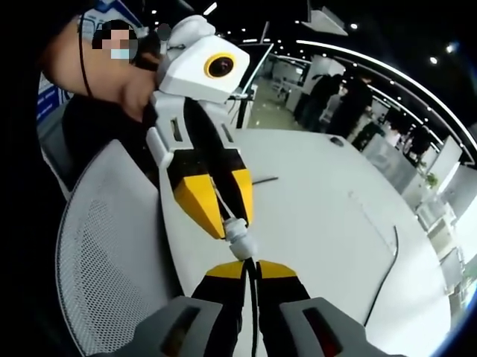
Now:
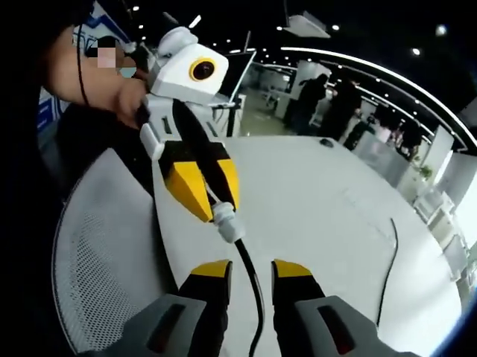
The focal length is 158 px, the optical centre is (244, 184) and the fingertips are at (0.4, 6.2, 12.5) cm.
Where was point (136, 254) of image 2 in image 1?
[140, 250]
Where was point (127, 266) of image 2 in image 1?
[130, 263]
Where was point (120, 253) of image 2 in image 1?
[124, 249]
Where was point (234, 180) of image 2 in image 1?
[248, 193]
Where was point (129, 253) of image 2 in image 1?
[133, 249]
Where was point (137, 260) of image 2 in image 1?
[141, 256]
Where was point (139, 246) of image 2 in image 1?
[143, 242]
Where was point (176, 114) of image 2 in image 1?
[187, 115]
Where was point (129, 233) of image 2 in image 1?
[134, 229]
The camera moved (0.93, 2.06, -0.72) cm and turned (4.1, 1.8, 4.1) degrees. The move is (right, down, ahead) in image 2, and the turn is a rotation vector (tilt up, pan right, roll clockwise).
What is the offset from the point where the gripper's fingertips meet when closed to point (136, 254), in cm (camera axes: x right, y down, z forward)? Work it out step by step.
In image 1: (140, 250)
Lens distortion: significant, but it mostly cancels in the depth
With the camera's turn undone = (140, 250) rotated by (-4.1, -1.8, -4.1) degrees = (135, 273)
Disparity in y = 273 - 254 = 19 px
Pixels from centre = 273 - 184 = 89 px
Depth = (focal length × move down - pixels from centre × move ahead) / disparity = (158 × 2.06 - 89 × (-0.72)) / 19 = (325.48 - (-64.08)) / 19 = 389.56 / 19 = 20.5 cm
Right of the camera ≈ -18.5 cm
Down from the camera ≈ 12.0 cm
From the fingertips = (right, down, depth) - fingertips = (-18.5, 12.0, 20.5) - (0.4, 6.2, 12.5) = (-18.9, 5.8, 8.0) cm
Between the fingers? no
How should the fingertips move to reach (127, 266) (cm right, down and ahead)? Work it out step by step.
In image 1: (130, 263)
Lens distortion: too large to triangulate
Depth by eye ≈ 17.2 cm
Right of the camera ≈ -18.6 cm
Down from the camera ≈ 12.9 cm
From the fingertips = (right, down, depth) - fingertips = (-18.6, 12.9, 17.2) - (0.4, 6.2, 12.5) = (-19.0, 6.7, 4.7) cm
Between the fingers? no
